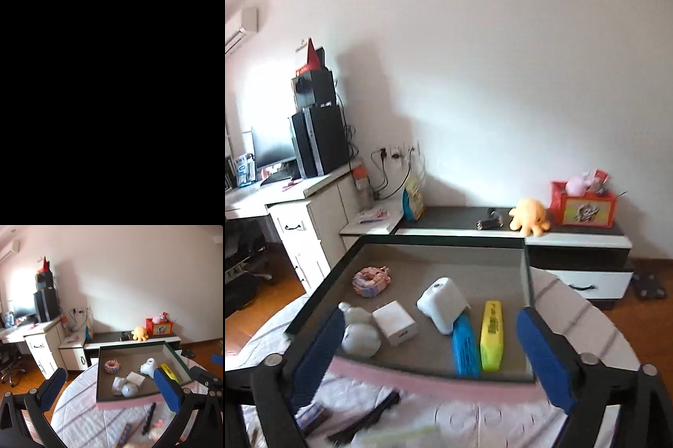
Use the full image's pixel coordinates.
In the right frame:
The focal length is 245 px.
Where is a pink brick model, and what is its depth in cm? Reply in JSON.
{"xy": [372, 282], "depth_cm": 36.1}
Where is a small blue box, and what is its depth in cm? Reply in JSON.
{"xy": [310, 413], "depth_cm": 19.1}
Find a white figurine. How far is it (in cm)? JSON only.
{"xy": [358, 330], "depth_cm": 26.0}
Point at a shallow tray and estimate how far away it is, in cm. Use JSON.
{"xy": [526, 274], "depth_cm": 30.7}
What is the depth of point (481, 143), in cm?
119.8
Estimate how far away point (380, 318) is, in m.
0.30
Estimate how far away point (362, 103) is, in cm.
121.6
